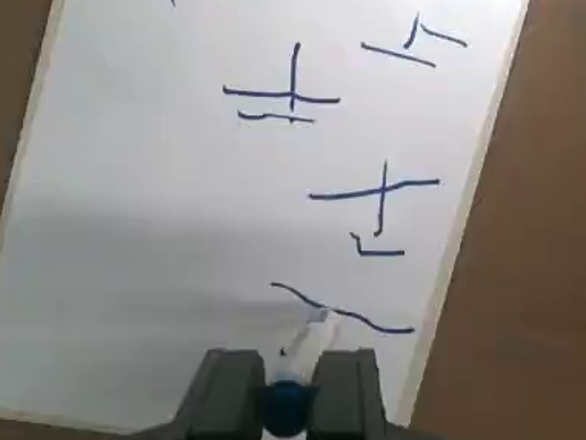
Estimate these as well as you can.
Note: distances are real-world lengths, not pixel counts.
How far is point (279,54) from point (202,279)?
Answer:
approx. 114 millimetres
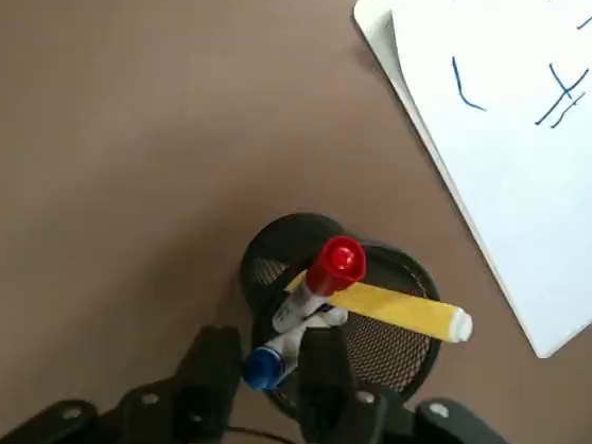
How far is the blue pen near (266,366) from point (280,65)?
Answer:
approx. 175 millimetres
